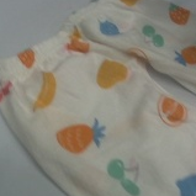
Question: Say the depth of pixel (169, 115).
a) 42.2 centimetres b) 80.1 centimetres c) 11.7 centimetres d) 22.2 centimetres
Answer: d

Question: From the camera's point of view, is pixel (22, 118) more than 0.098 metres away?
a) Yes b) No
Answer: a

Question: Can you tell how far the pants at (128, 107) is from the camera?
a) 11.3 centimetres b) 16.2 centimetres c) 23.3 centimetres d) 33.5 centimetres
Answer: c

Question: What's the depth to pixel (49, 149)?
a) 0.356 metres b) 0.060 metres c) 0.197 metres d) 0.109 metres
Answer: c

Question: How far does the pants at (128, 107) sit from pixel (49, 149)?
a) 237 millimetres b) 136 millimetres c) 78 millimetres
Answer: c

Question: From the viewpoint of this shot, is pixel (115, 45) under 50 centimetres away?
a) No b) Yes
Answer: b

